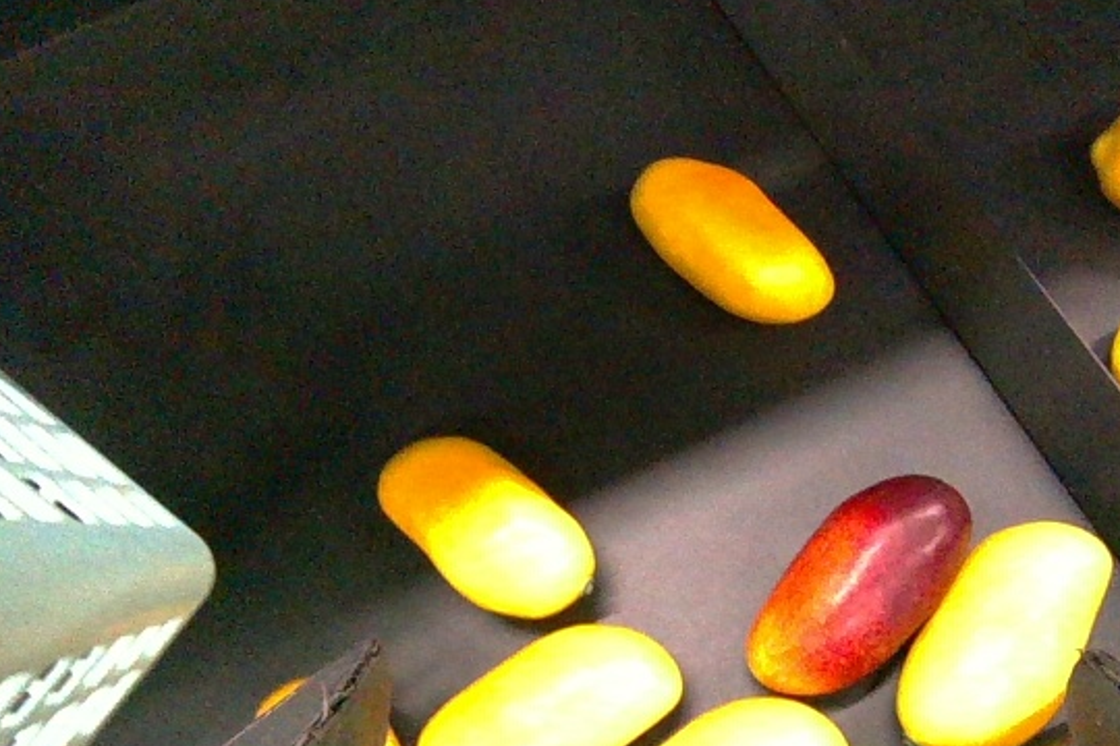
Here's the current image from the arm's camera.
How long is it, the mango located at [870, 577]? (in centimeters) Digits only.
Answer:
12.2
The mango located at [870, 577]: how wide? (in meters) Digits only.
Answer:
0.059
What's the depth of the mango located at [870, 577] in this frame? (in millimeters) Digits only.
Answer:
348
